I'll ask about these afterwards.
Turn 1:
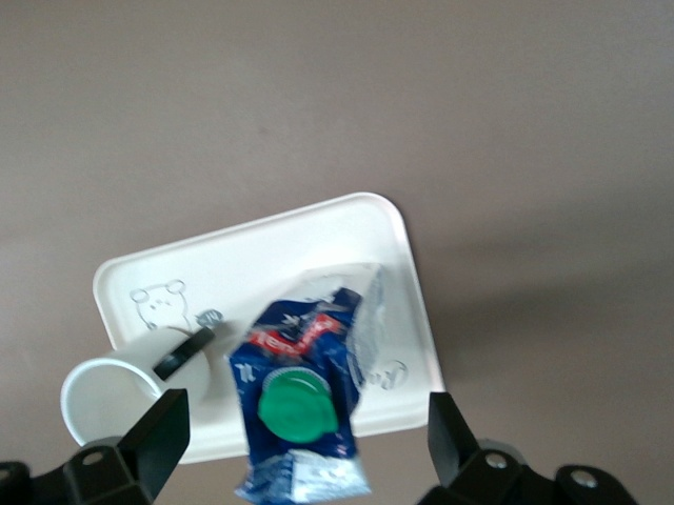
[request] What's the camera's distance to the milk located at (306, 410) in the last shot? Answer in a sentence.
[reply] The milk located at (306, 410) in the last shot sits about 6.9 inches away.
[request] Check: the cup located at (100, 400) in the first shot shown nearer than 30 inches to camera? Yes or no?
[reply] Yes
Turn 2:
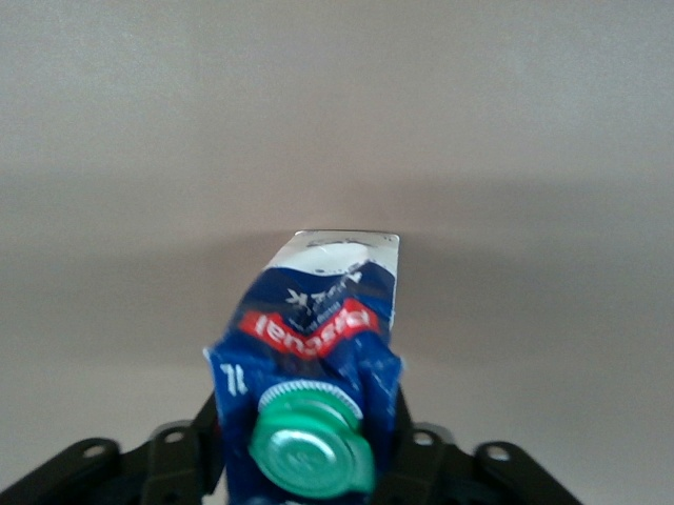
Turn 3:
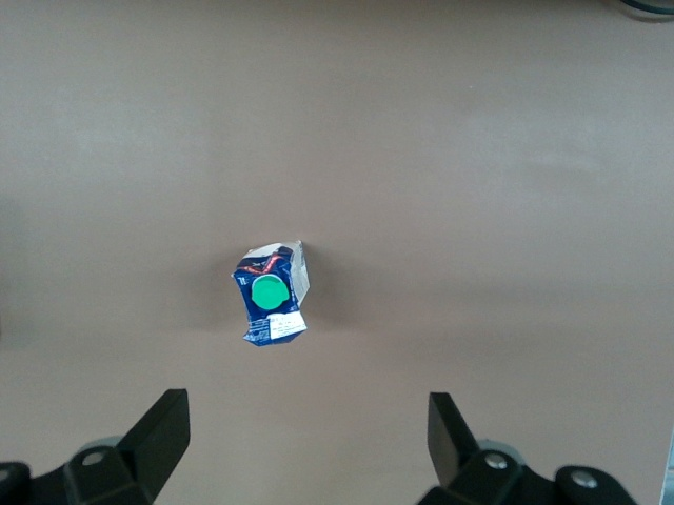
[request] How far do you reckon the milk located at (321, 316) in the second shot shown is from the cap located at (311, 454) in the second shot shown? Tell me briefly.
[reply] 1.8 inches
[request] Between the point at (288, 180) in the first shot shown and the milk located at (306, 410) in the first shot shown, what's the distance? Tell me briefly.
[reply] 9.2 inches or so.
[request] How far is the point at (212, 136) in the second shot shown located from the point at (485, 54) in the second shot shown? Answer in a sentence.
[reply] The distance is about 7.2 inches.
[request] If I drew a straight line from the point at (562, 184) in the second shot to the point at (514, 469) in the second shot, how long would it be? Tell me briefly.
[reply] 9.4 inches or so.
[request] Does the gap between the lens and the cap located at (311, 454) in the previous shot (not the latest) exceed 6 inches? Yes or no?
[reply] No
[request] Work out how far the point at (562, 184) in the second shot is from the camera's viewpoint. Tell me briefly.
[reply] Approximately 11.2 inches.
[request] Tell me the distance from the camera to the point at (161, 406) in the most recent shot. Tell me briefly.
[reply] 5.5 inches, roughly.
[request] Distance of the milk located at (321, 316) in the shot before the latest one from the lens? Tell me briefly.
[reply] Approximately 5.6 inches.
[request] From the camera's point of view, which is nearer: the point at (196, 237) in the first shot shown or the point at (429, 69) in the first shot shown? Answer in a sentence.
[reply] The closer one is the point at (429, 69) in the first shot shown.
